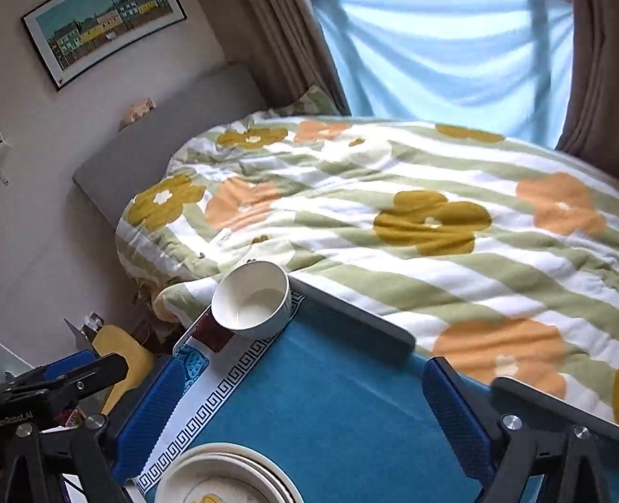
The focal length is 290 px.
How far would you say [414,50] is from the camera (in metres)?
1.011

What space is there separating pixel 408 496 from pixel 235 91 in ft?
5.514

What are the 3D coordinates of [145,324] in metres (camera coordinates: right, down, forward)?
(-0.894, 0.382, 1.368)

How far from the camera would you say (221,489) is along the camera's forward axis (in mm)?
224

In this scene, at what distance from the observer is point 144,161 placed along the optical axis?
1095 millimetres

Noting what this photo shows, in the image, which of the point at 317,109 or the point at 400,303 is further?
the point at 317,109

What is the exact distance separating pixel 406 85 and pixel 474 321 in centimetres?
117.0

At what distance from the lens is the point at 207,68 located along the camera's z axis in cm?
129.8

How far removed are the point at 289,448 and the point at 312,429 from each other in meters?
0.034

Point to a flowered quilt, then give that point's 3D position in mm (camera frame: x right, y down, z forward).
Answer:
(419,220), at (272, -79, 683)

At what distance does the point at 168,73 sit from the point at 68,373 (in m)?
1.544

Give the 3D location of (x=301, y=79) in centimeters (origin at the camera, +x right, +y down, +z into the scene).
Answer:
(-3.5, -93.2, 137.7)

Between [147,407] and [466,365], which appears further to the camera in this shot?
[466,365]

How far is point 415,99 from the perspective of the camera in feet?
3.918

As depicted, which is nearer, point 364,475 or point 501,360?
point 364,475

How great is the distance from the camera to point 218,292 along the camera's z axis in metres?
0.387

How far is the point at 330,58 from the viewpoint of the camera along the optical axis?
1240 mm

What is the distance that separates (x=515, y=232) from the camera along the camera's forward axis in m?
0.564
